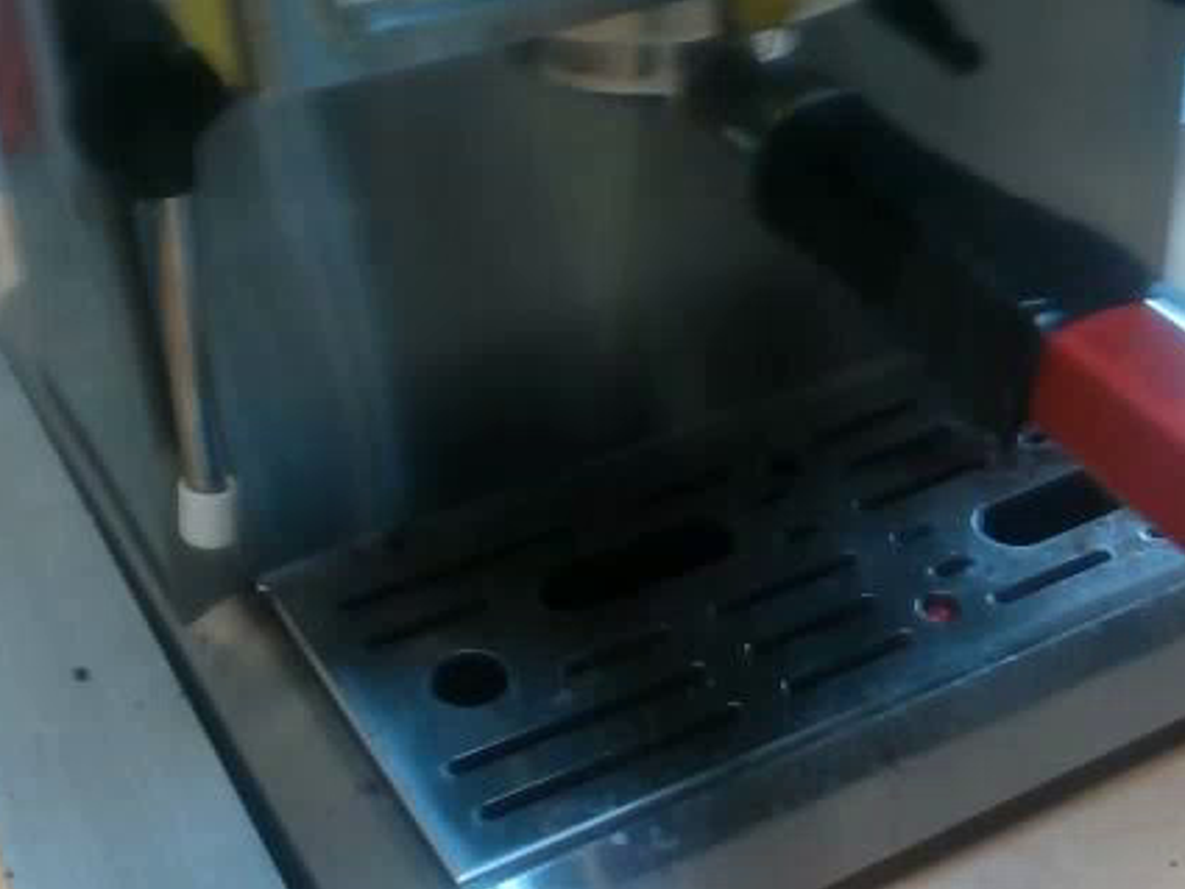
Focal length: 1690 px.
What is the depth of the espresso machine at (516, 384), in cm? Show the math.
Real size ≈ 32.4 cm
Edge pixels: (129, 577), (1183, 54)
Size in the image = √((1183 - 129)² + (577 - 54)²) = 1177 px
Depth = focal length × real size / size in the image = 1690 × 32.4 / 1177 = 46.5 cm
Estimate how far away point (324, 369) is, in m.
0.393
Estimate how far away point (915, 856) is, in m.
0.427
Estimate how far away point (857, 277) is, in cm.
27.9
